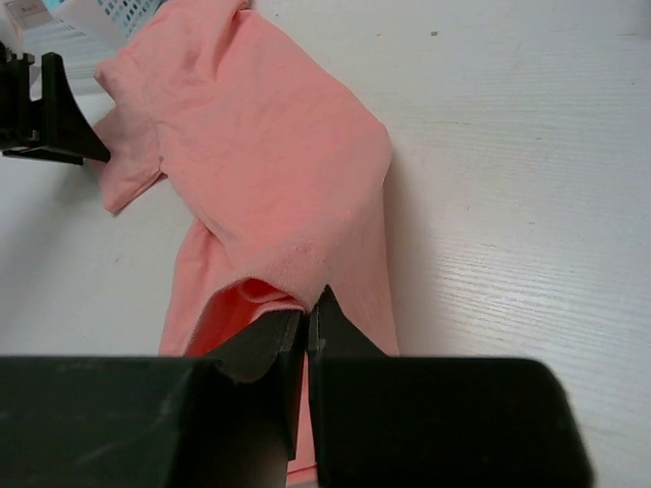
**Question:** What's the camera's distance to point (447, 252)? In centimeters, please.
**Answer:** About 27 centimeters

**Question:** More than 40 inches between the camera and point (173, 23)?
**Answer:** No

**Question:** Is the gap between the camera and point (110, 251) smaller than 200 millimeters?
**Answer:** No

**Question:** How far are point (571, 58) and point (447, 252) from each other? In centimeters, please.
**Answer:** About 17 centimeters

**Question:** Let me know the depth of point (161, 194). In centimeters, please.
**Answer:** About 42 centimeters

